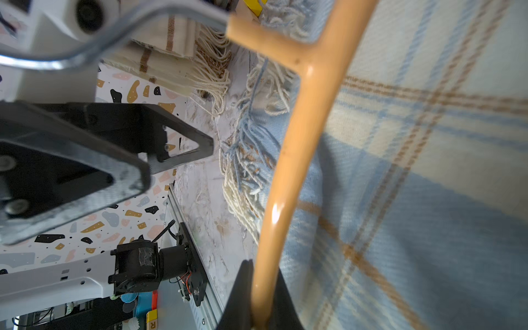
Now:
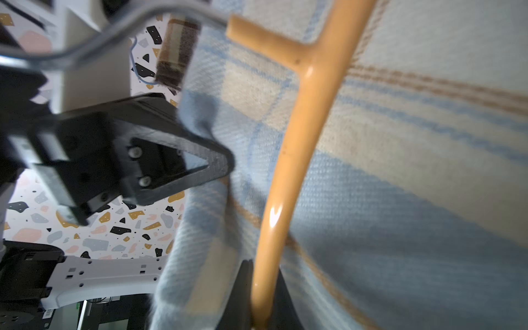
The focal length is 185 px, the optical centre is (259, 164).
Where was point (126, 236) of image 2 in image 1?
[59, 244]
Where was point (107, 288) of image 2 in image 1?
[5, 308]
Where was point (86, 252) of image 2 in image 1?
[4, 270]
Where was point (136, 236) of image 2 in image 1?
[73, 241]
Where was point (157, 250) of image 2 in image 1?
[103, 252]
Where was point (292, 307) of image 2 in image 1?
on the gripper
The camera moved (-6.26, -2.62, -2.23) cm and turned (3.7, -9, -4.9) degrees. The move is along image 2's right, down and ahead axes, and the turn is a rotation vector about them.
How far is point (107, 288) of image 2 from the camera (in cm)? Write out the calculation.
Match in image 1: (5, 308)
Lens distortion: small, but non-square pixels can throw off triangulation
Depth ≈ 33.0 cm
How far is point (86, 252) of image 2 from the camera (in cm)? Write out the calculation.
Match in image 1: (4, 270)
Lens distortion: small, but non-square pixels can throw off triangulation
Depth ≈ 62.2 cm
